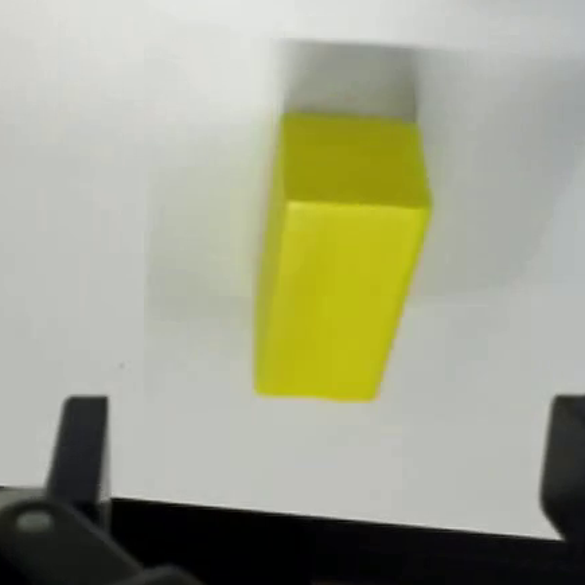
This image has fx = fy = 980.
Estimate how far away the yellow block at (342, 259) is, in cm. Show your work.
Actual size ≈ 6.3 cm
Opposite edges: (325, 398), (361, 115)
Apparent size = √((361 − 325)² + (398 − 115)²) = 285 px
Depth = focal length × actual size ÷ apparent size = 980 × 6.3 ÷ 285 = 21.7 cm
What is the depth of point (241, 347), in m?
0.269
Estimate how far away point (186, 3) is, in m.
0.194
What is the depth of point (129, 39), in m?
0.202
